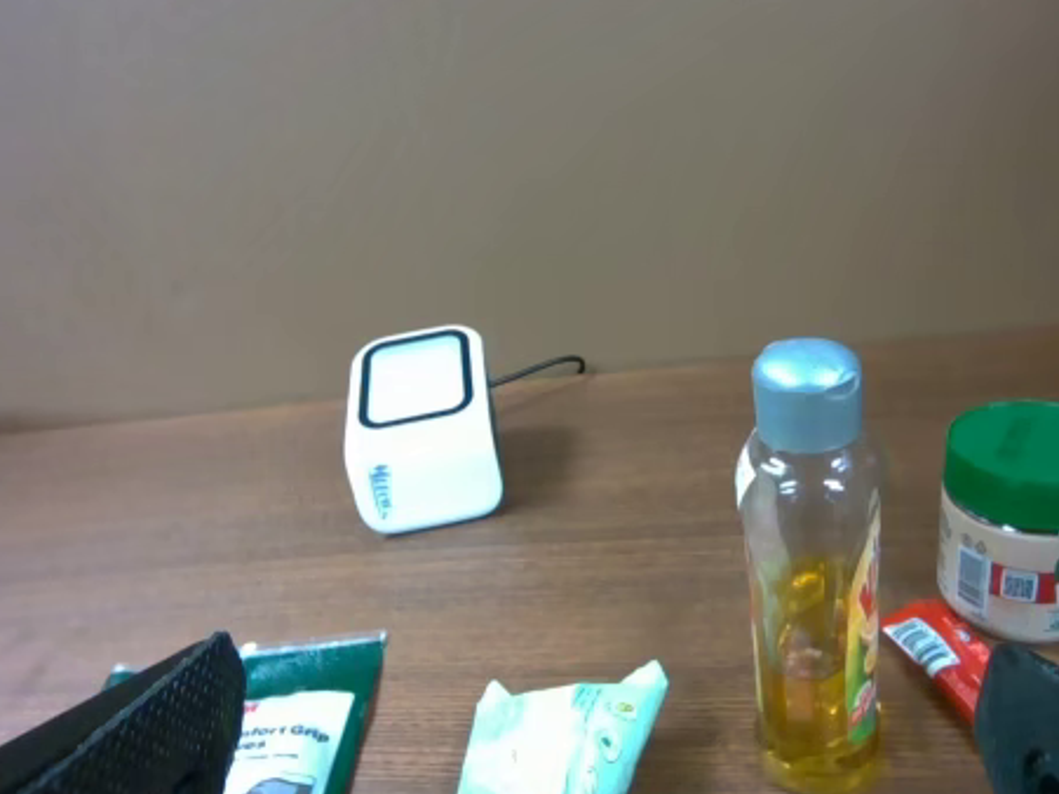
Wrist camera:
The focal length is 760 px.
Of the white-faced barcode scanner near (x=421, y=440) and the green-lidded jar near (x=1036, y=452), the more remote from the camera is the white-faced barcode scanner.
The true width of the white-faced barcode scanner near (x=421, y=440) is 8.7 centimeters.
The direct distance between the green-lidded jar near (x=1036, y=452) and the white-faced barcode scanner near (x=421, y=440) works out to 31.5 centimeters.
